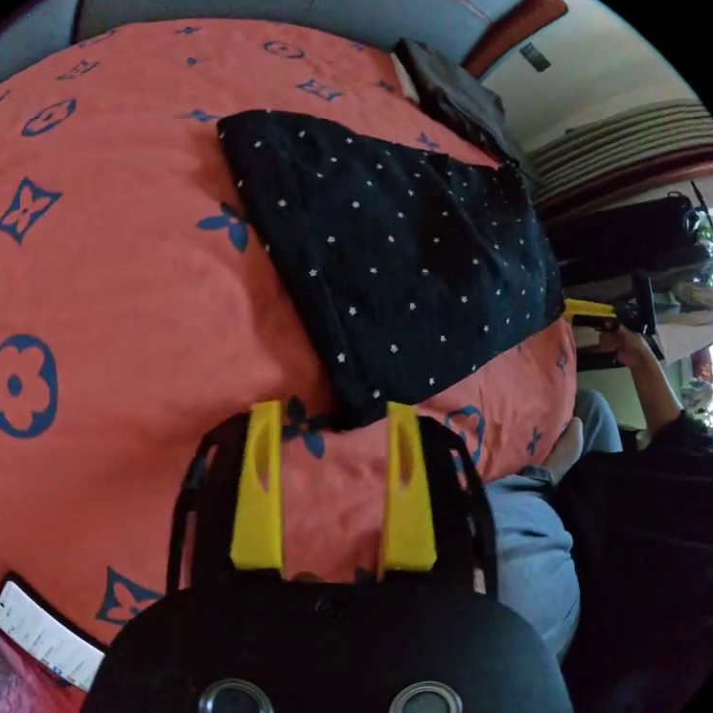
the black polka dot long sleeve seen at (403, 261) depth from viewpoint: 212 millimetres
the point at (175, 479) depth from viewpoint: 118 millimetres
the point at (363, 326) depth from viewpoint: 188 millimetres
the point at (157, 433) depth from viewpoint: 120 millimetres
